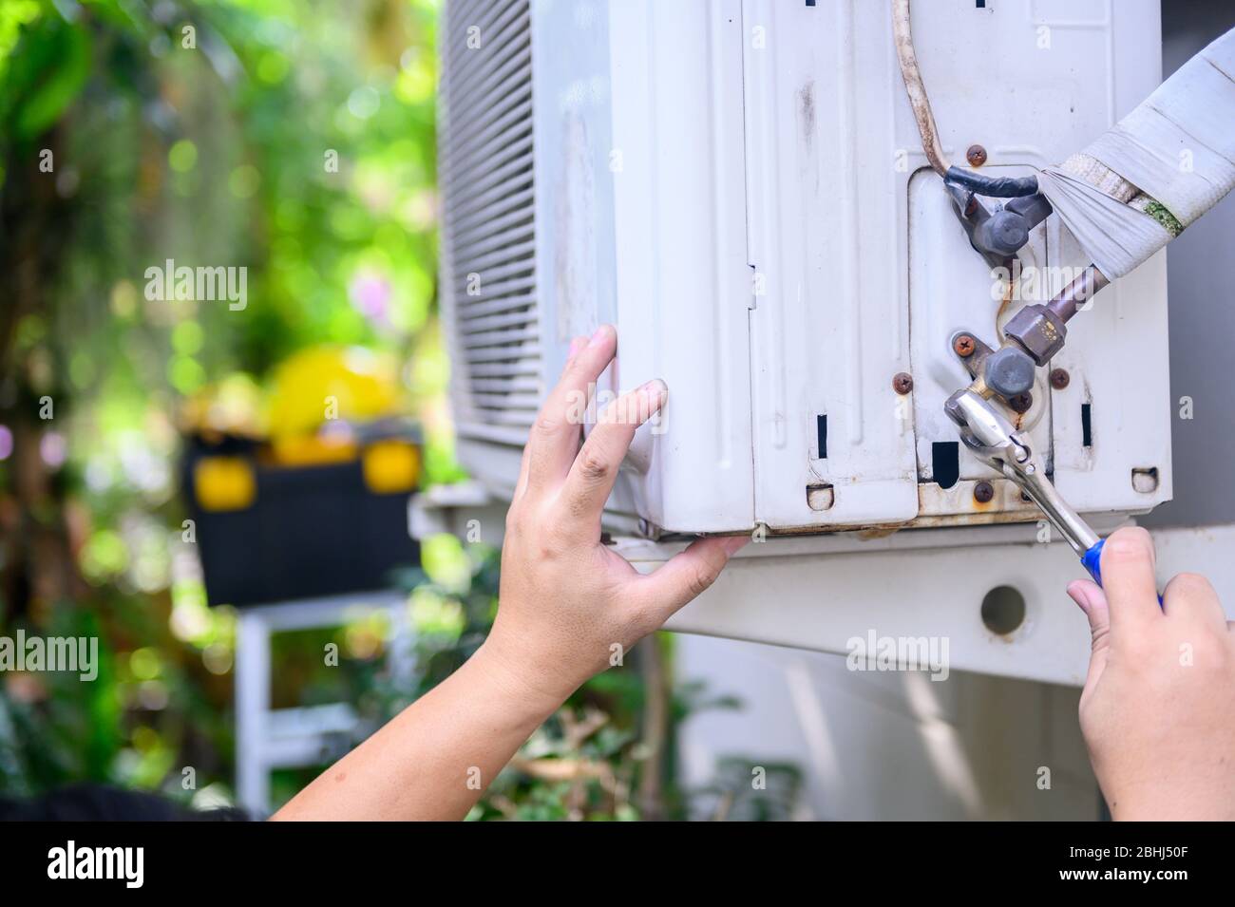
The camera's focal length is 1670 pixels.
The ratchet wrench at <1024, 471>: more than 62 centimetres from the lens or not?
Yes
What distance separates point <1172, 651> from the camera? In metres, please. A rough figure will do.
0.75
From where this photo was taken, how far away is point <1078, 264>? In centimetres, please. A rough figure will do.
84
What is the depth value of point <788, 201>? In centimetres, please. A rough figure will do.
82
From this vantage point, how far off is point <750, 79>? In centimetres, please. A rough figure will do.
82
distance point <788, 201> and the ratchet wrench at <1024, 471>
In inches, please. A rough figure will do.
7
